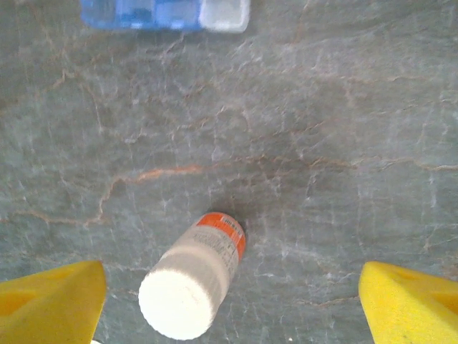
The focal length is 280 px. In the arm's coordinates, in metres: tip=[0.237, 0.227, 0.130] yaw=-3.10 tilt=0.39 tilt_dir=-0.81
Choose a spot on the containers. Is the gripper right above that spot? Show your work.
Containers: at (164, 13)
Going straight down, the gripper lands at: (274, 194)
Gap right in the image ≈ -0.068 m
Gap up in the image ≈ 0.119 m
Image right, in the arm's axes = (cos(yaw), sin(yaw)) = (cos(-3.10), sin(-3.10)) = (-0.999, -0.042)
Image up, in the arm's axes = (-sin(yaw), cos(yaw)) = (0.042, -0.999)
Move = gap right × image right + gap up × image up = -0.068 × (-0.999, -0.042) + 0.119 × (0.042, -0.999) = (0.073, -0.116) m
New position = tip + move = (0.237, 0.227) + (0.073, -0.116) = (0.310, 0.111) m
Length of the move = √(0.073² + (-0.116)²) = 0.137 m
Lined up (within 0.02 m)? 0.137 ≥ 0.02, so no
